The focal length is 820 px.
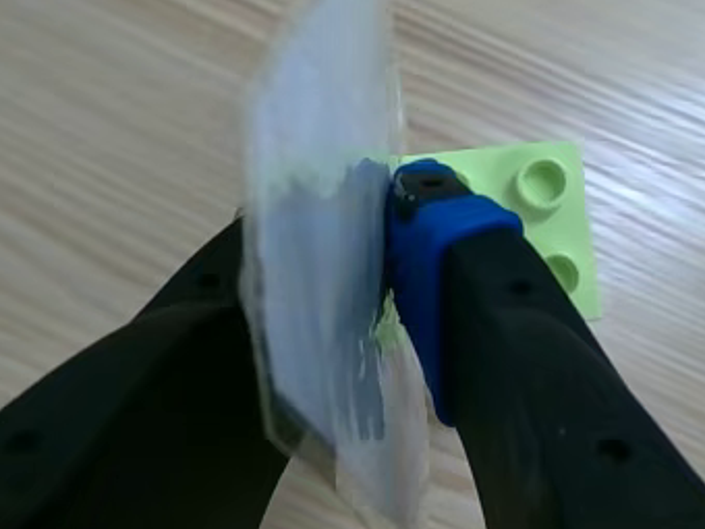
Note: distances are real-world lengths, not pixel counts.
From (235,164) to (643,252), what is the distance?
11.3 centimetres

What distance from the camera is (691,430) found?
0.204 m

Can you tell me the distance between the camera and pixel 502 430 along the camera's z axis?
84mm

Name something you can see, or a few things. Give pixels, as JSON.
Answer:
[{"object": "green block", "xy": [550, 198]}]

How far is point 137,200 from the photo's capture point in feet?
0.731

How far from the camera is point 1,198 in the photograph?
22.4cm

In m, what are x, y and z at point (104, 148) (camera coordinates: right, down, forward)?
(-0.066, -0.032, 0.226)

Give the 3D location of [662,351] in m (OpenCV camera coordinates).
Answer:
(0.081, 0.023, 0.209)

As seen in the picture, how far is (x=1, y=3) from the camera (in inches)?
9.27

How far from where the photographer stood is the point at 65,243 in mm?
221

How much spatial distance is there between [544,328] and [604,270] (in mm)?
138

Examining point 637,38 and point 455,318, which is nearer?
point 455,318

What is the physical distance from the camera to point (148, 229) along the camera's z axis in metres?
0.221

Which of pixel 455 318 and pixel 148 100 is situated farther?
pixel 148 100

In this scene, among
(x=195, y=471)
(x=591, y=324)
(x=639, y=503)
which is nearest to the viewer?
(x=639, y=503)

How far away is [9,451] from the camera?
73mm

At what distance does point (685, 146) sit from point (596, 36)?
0.041 m

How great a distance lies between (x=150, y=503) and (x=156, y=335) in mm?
17
